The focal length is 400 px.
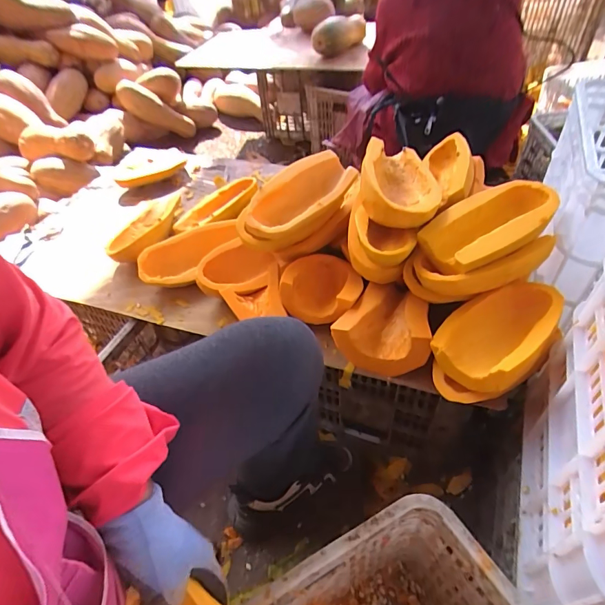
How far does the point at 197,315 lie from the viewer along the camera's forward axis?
2.479ft

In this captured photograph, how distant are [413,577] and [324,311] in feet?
1.505

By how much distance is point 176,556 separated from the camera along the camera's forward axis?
13.78 inches

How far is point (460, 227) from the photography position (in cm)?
58.4

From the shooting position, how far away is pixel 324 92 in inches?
56.36

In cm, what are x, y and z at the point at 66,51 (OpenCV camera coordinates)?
(-87.6, -93.2, 149.8)

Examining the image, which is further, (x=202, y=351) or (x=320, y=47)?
(x=320, y=47)

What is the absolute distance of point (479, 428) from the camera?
2.726 feet

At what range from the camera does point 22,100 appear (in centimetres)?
140.7

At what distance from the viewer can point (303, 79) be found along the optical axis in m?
1.469

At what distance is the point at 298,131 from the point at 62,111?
3.156 ft

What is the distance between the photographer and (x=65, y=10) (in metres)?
1.402

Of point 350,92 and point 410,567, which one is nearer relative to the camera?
point 410,567

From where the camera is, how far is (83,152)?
4.203ft

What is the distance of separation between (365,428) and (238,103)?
1.470 metres

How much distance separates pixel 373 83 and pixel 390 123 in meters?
0.242

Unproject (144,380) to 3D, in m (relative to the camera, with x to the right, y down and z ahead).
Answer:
(-0.172, 0.085, 0.439)

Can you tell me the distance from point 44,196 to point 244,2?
173.6 centimetres

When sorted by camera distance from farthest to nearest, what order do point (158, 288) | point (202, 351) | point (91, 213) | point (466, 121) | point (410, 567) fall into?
1. point (91, 213)
2. point (466, 121)
3. point (158, 288)
4. point (410, 567)
5. point (202, 351)

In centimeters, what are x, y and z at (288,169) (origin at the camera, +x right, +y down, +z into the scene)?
(-2.6, -24.5, 74.6)

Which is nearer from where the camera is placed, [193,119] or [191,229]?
[191,229]

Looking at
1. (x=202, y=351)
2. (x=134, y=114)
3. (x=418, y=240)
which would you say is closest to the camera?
(x=202, y=351)

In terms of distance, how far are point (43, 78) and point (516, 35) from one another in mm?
1669
